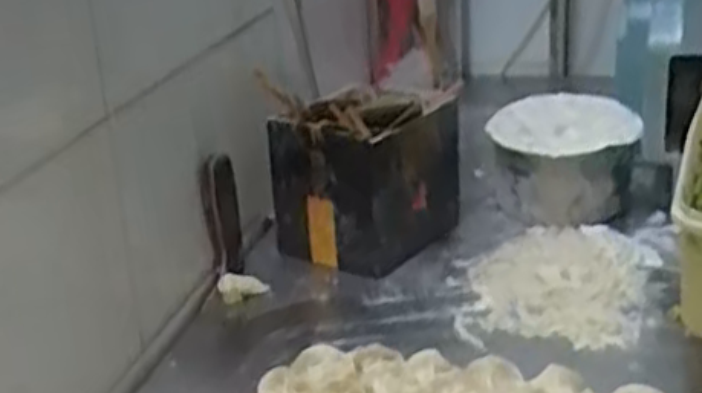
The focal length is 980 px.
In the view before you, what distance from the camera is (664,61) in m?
0.901

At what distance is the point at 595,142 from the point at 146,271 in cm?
44.2

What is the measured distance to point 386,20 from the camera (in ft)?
4.121

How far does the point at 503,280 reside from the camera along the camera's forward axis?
0.856m

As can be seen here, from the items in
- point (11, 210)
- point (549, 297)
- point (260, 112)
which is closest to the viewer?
point (11, 210)

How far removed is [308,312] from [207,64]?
0.232 metres

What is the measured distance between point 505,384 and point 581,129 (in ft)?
1.317

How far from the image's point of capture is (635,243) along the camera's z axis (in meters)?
0.918

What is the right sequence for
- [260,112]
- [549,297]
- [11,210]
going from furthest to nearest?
1. [260,112]
2. [549,297]
3. [11,210]

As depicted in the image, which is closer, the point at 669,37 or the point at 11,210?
the point at 11,210

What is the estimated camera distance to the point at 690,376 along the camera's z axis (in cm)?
76.3

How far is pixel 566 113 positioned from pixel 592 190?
93 mm

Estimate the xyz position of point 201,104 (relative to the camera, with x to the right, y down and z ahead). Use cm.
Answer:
(-13.1, -8.0, 85.1)

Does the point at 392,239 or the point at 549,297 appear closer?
the point at 549,297

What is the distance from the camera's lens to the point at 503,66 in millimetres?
1421

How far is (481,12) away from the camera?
4.489 feet

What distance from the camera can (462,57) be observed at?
137.9cm

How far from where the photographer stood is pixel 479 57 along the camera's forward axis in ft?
4.571

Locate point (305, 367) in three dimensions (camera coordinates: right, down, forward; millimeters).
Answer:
(-33, 122, 701)

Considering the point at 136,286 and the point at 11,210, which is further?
the point at 136,286

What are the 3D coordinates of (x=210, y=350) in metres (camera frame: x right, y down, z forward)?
(-0.115, 0.126, 0.803)

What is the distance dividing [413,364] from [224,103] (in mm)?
323

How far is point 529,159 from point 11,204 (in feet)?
1.724
